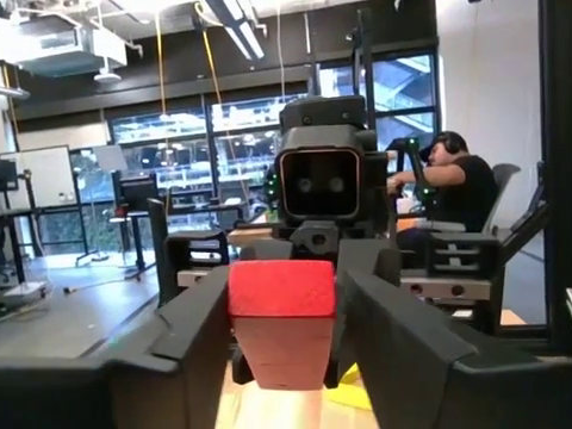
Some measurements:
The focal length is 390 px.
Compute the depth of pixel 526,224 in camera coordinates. Looks like 0.593 metres.
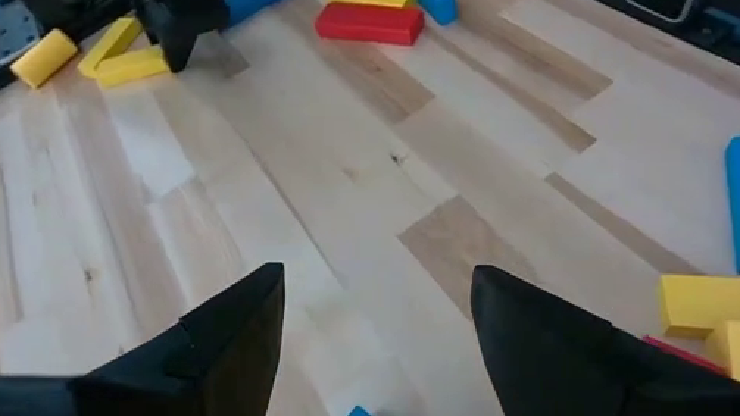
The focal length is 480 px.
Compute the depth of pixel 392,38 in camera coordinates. Looks like 0.388 metres.
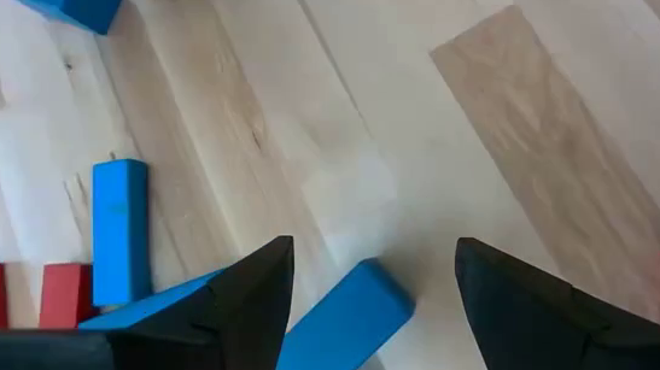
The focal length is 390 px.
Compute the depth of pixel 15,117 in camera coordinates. Looks like 0.258 metres.
